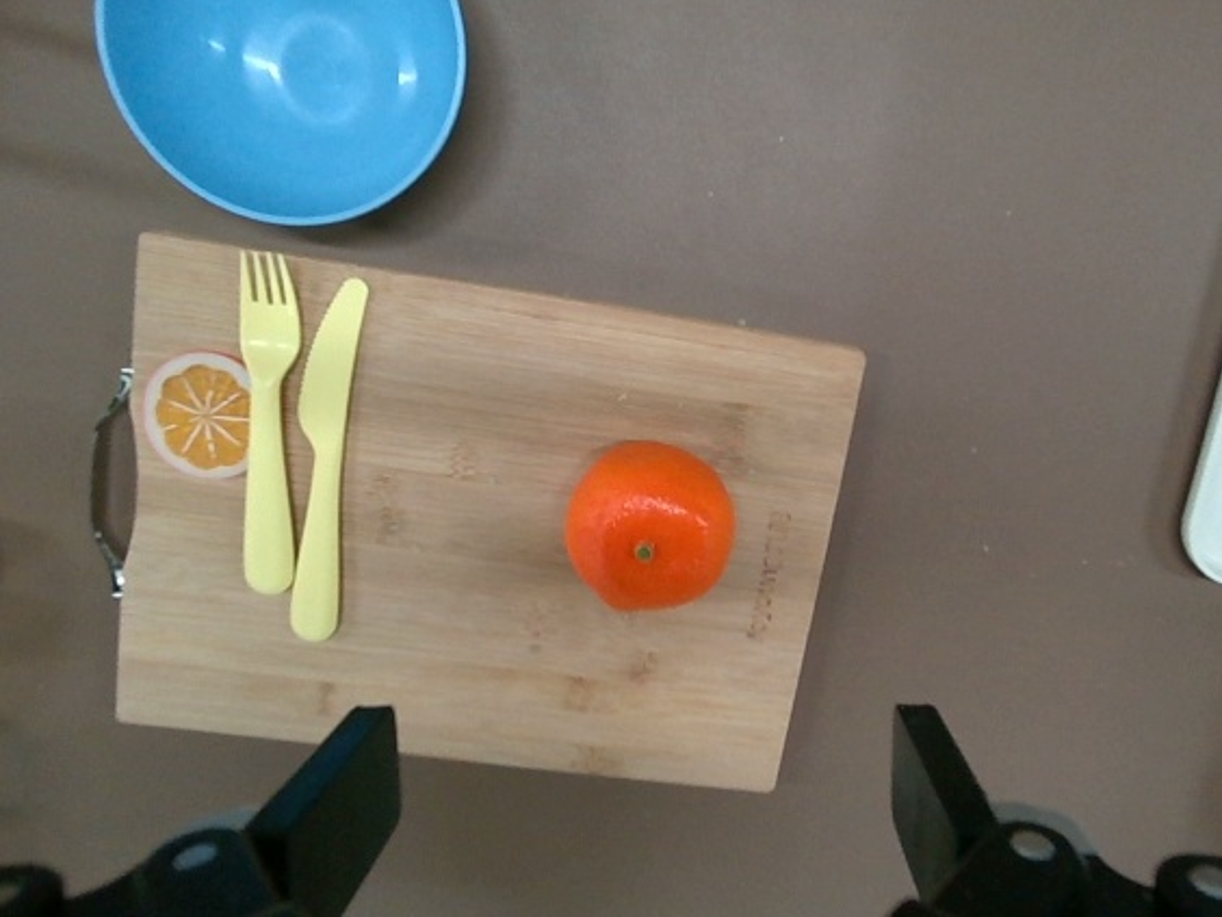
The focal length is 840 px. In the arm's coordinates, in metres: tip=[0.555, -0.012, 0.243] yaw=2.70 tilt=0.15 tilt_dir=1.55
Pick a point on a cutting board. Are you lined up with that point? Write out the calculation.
Cutting board: at (492, 391)
Where the gripper would land: (645, 434)
Error right in the image ≈ -0.070 m
Error up in the image ≈ 0.019 m
Image right, in the arm's axes = (cos(yaw), sin(yaw)) = (cos(2.70), sin(2.70)) = (-0.904, 0.427)
Image up, in the arm's axes = (-sin(yaw), cos(yaw)) = (-0.427, -0.904)
Move = error right * image right + error up * image up = -0.070 * (-0.904, 0.427) + 0.019 * (-0.427, -0.904) = (0.055, -0.047) m
Target = tip + move = (0.555, -0.012) + (0.055, -0.047) = (0.610, -0.059) m
Length of the move = sqrt(0.055^2 + (-0.047)^2) = 0.072 m
Lined up (within 0.02 m)? 0.072 >= 0.02, so no
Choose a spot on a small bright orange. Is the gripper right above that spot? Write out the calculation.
Small bright orange: at (653, 517)
Where the gripper would land: (645, 434)
Error right in the image ≈ 0.002 m
Error up in the image ≈ -0.025 m
Image right, in the arm's axes = (cos(yaw), sin(yaw)) = (cos(2.70), sin(2.70)) = (-0.904, 0.427)
Image up, in the arm's axes = (-sin(yaw), cos(yaw)) = (-0.427, -0.904)
Move = error right * image right + error up * image up = 0.002 * (-0.904, 0.427) + (-0.025) * (-0.427, -0.904) = (0.009, 0.023) m
Target = tip + move = (0.555, -0.012) + (0.009, 0.023) = (0.564, 0.011) m
Length of the move = sqrt(0.009^2 + 0.023^2) = 0.025 m
Lined up (within 0.02 m)? 0.025 >= 0.02, so no
